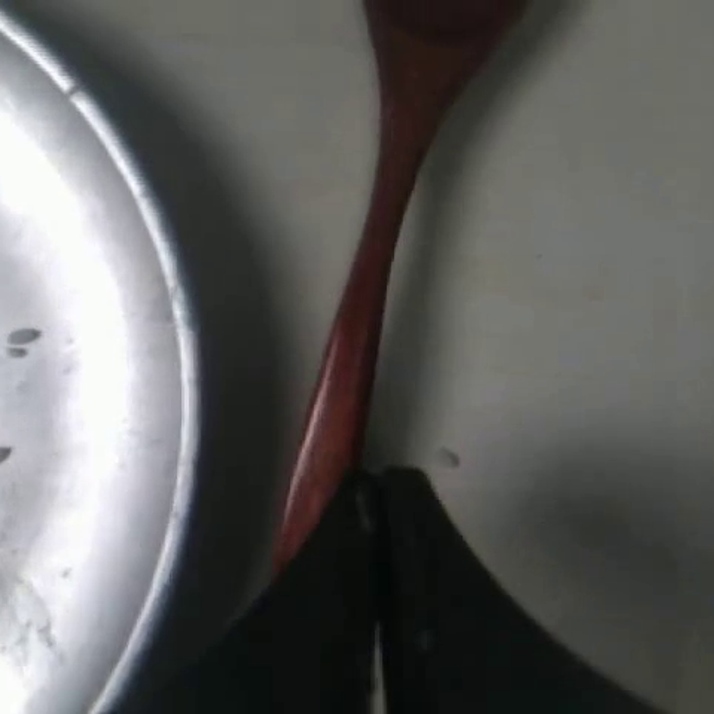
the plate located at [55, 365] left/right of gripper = left
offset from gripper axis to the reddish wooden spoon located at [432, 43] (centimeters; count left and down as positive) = [-1.0, -7.4]
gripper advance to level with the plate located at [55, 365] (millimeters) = 39
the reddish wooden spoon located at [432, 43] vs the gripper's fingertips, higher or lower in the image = higher
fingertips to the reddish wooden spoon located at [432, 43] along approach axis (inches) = 2.7
